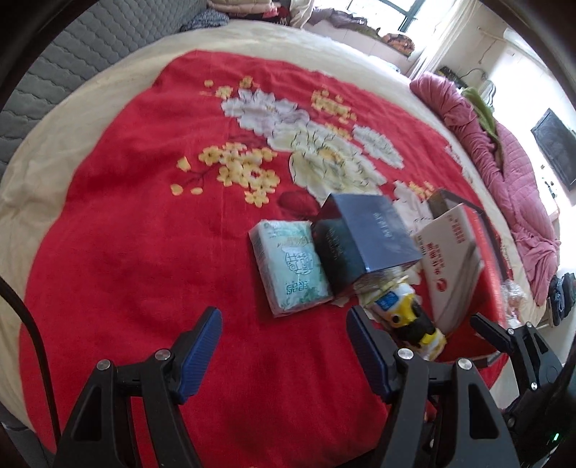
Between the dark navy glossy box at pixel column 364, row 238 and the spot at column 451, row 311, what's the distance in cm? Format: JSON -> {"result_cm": 15.7}
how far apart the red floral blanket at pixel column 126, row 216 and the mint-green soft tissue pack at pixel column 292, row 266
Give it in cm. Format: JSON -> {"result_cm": 15.7}
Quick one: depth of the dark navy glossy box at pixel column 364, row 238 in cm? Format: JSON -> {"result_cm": 16.2}
